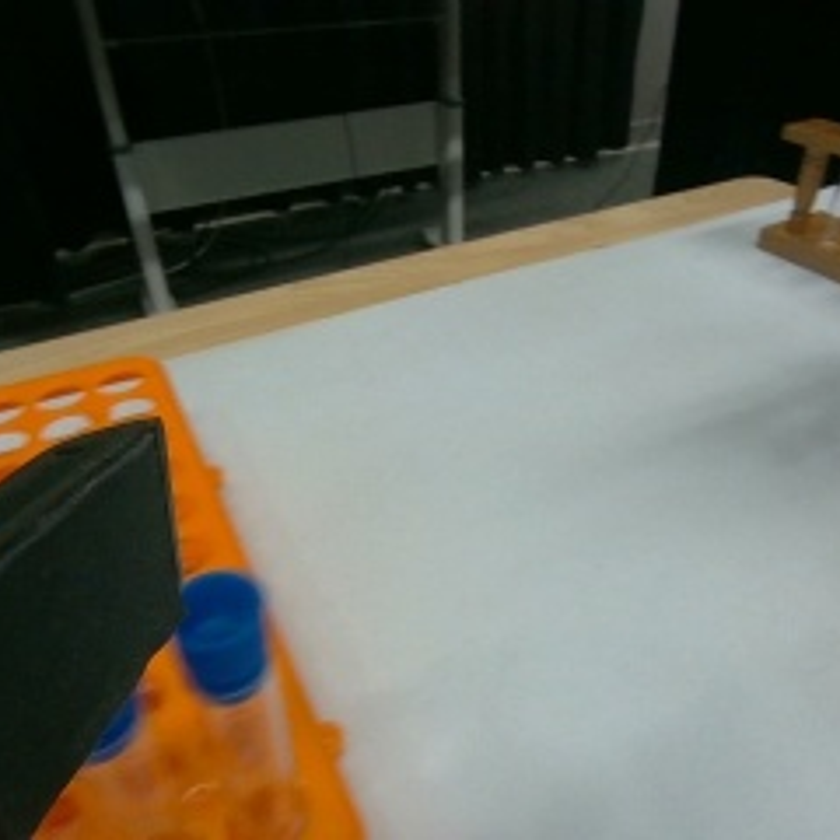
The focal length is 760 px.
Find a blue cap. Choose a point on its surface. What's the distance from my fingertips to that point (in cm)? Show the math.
Where the fingertips would meet: pixel (541, 472), depth ≈ 11.4 cm
Blue cap: pixel (222, 635), depth ≈ 12.3 cm
Forward = object depth − fingertip depth = 12.3 − 11.4 = 0.9 cm
Right of the fingertips ≈ -5.1 cm
Down from the fingertips ≈ 2.7 cm
Distance = √(forward² + right² + down²) = √(0.9² + (-5.1)² + 2.7²) = 5.8 cm
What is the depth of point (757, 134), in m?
1.370
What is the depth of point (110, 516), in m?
0.073
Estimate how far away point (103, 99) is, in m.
1.457
